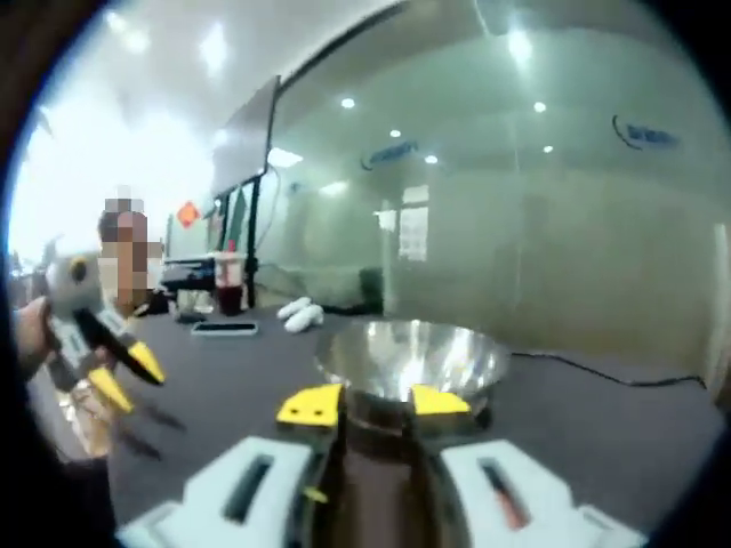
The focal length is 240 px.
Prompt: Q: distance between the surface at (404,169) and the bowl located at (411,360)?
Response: Roughly 587 mm

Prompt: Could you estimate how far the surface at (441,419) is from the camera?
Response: Roughly 72 mm

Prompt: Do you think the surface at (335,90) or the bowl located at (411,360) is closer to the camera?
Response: The bowl located at (411,360)

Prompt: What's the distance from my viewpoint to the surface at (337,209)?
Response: Roughly 901 mm

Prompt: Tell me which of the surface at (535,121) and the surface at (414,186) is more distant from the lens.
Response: The surface at (414,186)

